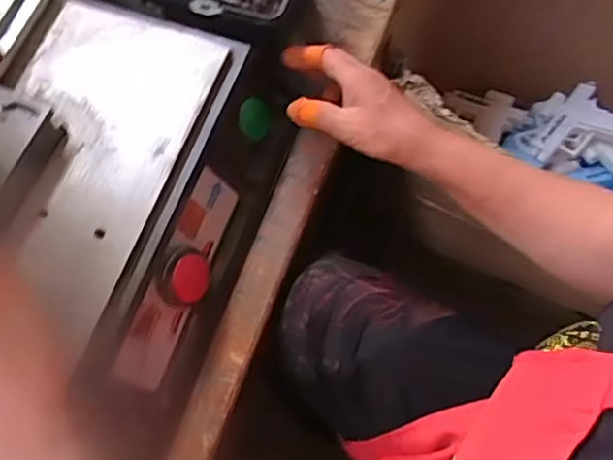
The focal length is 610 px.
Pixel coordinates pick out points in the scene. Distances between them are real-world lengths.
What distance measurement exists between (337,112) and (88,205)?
0.202 meters

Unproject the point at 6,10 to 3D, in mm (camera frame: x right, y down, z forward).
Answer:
(-234, -172, 483)

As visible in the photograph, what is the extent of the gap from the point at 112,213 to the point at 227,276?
0.106 m

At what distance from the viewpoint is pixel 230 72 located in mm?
490

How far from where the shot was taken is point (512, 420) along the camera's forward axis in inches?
13.40

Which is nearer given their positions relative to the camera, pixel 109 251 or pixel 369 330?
pixel 109 251

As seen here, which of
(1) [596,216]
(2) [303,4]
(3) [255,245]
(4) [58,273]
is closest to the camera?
(4) [58,273]

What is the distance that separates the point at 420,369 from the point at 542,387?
163 mm

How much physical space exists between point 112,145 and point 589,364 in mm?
349

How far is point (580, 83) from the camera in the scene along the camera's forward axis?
3.094ft

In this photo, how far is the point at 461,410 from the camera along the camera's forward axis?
469 mm

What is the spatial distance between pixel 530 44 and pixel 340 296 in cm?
62.8

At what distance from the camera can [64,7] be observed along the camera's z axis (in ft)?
1.626

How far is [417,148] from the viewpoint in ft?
1.550

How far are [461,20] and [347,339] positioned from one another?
61.9cm

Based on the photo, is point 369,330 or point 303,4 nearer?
point 369,330

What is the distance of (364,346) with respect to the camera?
0.485 metres

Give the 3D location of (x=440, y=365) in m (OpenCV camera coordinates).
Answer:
(0.108, 0.109, 0.494)

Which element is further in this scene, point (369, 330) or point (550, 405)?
point (369, 330)

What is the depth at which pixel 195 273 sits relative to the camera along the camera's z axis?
0.454 metres

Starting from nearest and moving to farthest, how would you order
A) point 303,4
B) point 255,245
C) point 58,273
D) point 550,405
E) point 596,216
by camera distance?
1. point 550,405
2. point 58,273
3. point 596,216
4. point 255,245
5. point 303,4

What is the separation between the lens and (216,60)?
48.4cm

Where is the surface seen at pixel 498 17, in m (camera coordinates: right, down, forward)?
(0.280, -0.310, 0.901)
